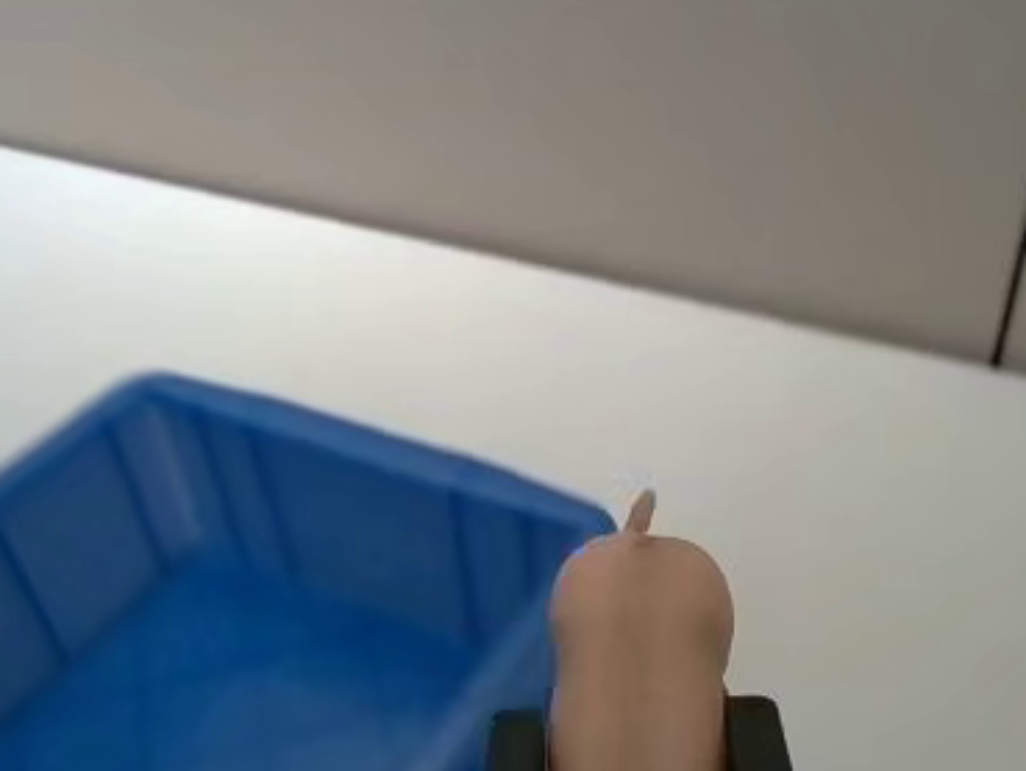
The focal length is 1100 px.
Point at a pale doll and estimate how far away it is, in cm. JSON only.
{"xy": [646, 630], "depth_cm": 16.9}
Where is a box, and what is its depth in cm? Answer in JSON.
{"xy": [273, 413], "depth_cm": 34.0}
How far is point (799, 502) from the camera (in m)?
0.411
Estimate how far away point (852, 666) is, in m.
0.349
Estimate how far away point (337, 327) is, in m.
0.514
